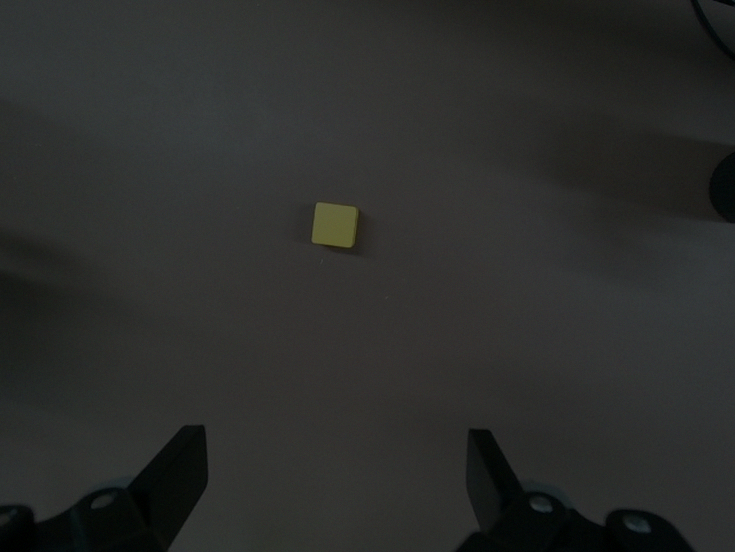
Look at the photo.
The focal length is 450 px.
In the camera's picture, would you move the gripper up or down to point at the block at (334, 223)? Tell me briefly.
In the picture, up.

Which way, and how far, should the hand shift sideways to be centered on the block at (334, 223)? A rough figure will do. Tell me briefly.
Maybe 1 in left.

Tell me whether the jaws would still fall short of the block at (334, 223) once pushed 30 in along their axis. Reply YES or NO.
NO

